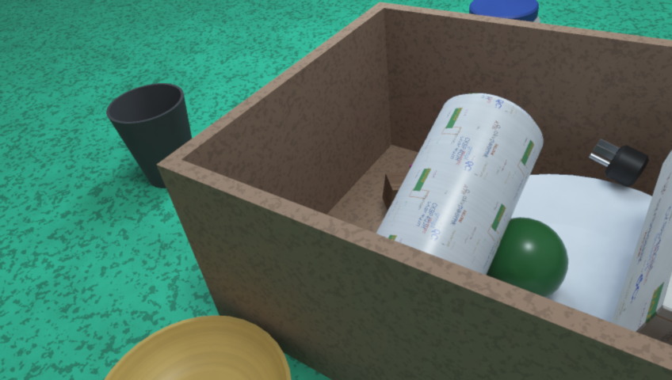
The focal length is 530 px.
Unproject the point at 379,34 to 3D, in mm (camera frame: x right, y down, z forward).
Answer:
(44, -157, 531)

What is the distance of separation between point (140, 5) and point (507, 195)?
1.04 m

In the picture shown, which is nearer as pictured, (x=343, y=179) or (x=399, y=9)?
(x=399, y=9)

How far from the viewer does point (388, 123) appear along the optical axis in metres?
0.61

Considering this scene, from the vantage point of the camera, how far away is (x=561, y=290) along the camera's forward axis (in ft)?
1.26

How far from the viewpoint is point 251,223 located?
0.33 metres

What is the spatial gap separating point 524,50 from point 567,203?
0.14 m

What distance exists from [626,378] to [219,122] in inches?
11.72

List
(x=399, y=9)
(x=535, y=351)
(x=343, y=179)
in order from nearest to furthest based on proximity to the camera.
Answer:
(x=535, y=351) < (x=399, y=9) < (x=343, y=179)

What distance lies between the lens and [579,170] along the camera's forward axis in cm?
50.8

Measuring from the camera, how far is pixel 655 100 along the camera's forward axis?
430mm

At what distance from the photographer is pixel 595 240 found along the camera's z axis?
420 millimetres

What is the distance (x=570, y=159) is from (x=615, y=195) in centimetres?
7.7

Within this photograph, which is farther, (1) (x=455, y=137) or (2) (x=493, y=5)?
(2) (x=493, y=5)

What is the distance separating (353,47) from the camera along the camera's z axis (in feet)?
1.64

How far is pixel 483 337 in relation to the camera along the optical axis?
0.868 ft

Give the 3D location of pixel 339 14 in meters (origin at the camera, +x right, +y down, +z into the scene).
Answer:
(0.007, -0.322, 0.965)

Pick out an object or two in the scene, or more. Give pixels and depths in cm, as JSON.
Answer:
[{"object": "ball", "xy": [530, 257], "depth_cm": 34.5}, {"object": "cup", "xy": [152, 131], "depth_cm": 55.8}, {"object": "jar", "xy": [466, 180], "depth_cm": 32.4}, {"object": "charger", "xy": [621, 162], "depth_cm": 42.4}]
